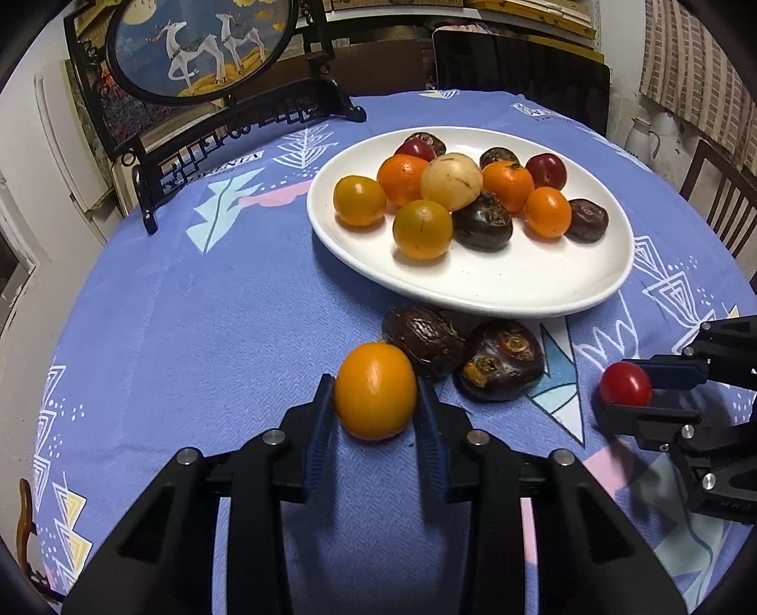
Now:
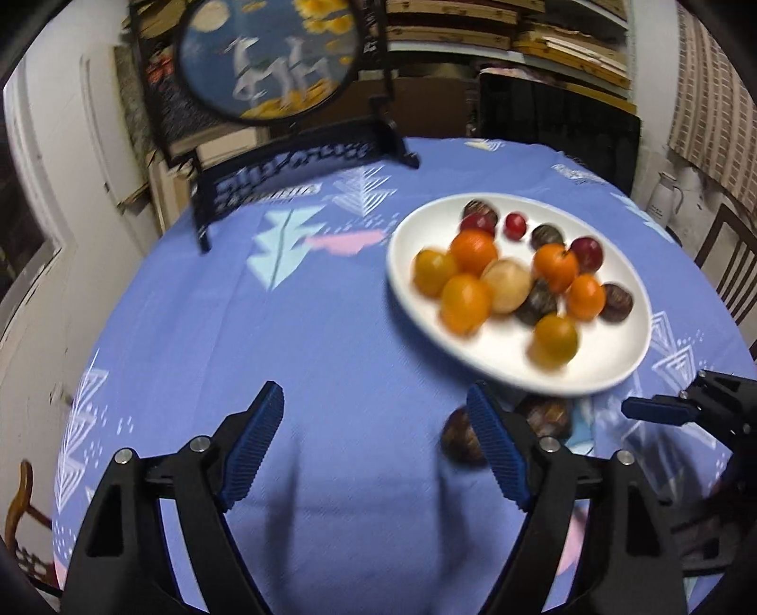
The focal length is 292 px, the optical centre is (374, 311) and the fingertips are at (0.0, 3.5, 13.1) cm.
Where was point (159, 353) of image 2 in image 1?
[104, 336]
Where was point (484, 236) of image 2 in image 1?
[417, 157]
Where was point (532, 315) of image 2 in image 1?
[481, 234]
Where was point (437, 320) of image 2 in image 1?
[366, 251]
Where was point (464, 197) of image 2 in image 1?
[405, 132]
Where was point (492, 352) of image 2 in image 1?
[435, 278]
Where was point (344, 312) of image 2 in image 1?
[270, 260]
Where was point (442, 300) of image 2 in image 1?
[371, 230]
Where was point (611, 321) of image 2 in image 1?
[584, 239]
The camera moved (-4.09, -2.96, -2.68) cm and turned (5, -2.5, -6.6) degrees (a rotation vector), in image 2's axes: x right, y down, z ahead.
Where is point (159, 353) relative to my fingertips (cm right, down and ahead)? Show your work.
Match in image 1: (104, 336)
Lens distortion: too large to triangulate
Estimated depth ~ 22.2 cm
Right of the camera ~ -20.7 cm
Down from the camera ~ 4.1 cm
Offset = (right, down, depth) - fingertips = (-20.7, 4.1, 22.2) - (0.0, 3.5, 13.1) = (-20.7, 0.6, 9.1) cm
Is that point where the fingertips would close? no
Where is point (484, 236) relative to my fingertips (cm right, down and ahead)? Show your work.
Match in image 1: (417, 157)
Lens distortion: too large to triangulate
Estimated depth ~ 22.9 cm
Right of the camera ~ 9.3 cm
Down from the camera ~ -6.3 cm
Offset = (right, down, depth) - fingertips = (9.3, -6.3, 22.9) - (0.0, 3.5, 13.1) = (9.3, -9.8, 9.8) cm
Is that point where the fingertips would close? no
